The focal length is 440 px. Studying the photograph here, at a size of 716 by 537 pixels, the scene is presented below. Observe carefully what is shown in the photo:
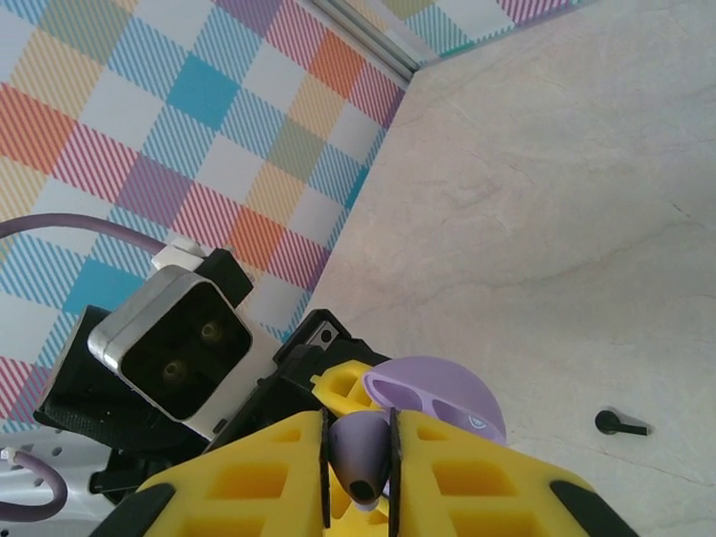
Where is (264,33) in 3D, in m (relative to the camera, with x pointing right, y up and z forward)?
(-0.146, 0.394, 0.726)

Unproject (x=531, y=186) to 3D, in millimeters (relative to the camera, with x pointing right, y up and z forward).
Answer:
(190, 89, 465)

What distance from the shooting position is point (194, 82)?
0.684 meters

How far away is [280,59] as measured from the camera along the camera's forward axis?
0.744m

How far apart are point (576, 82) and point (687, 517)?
1.356 ft

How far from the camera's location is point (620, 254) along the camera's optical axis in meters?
0.358

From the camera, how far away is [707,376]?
0.919ft

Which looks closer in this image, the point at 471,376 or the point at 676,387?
the point at 471,376

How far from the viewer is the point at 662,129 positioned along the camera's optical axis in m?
0.372

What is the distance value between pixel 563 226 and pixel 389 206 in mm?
307

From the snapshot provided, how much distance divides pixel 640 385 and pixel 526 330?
0.106 meters

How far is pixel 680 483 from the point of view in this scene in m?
0.270

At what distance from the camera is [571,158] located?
43.7 centimetres

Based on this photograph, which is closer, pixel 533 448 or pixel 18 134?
pixel 533 448

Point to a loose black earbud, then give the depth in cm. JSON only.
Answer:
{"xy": [608, 422], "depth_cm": 30.8}

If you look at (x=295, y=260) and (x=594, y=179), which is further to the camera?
(x=295, y=260)

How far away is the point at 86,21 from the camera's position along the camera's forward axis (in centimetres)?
60.6

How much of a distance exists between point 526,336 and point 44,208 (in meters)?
0.645
